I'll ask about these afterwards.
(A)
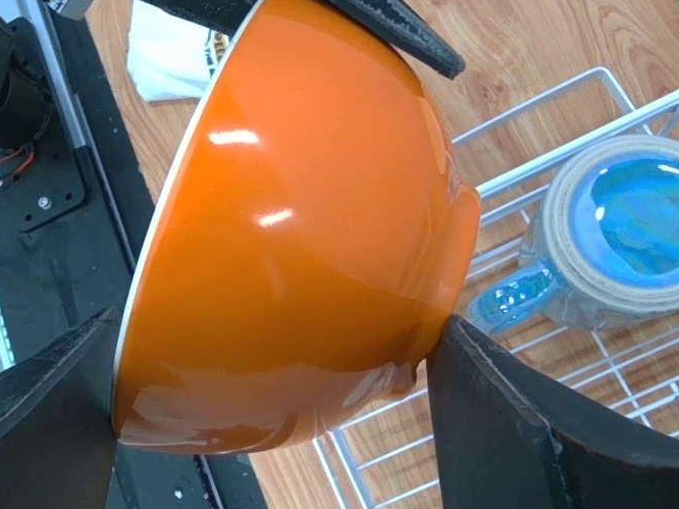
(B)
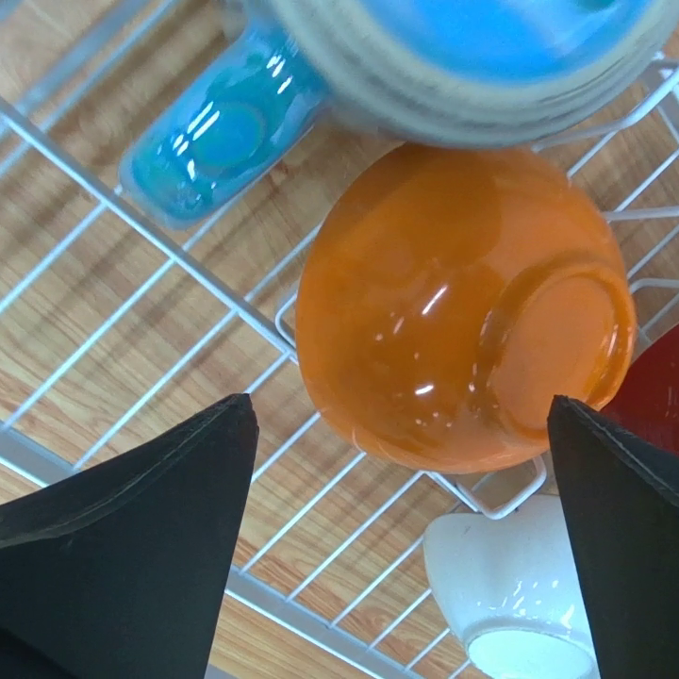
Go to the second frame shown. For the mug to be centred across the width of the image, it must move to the left.
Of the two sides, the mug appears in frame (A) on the right.
